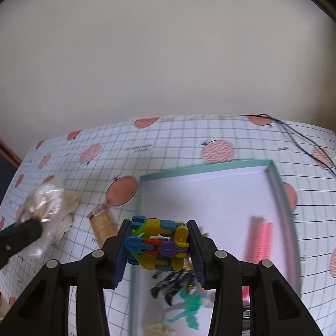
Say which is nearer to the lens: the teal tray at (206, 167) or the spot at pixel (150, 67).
The teal tray at (206, 167)
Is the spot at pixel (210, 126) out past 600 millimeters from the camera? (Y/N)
N
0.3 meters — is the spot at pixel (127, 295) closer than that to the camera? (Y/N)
Y
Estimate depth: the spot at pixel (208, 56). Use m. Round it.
0.30 meters
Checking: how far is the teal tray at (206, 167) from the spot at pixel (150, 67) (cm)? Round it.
29 centimeters
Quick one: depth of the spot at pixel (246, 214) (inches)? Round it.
8 inches
